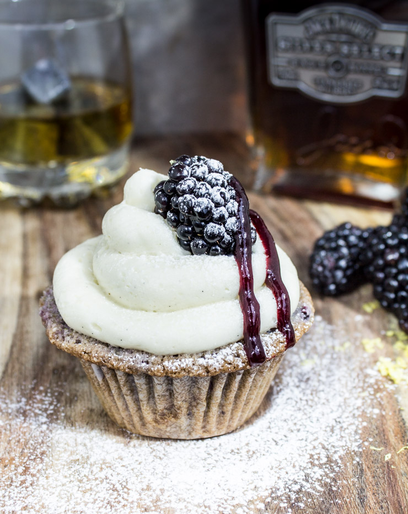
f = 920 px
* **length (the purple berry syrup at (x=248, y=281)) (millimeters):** 54
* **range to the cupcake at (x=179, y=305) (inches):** 10.3
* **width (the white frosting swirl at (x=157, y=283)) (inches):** 2.7
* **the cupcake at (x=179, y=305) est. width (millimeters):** 77
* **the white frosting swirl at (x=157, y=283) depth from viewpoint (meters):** 0.260
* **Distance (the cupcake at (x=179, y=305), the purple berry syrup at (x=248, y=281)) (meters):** 0.021
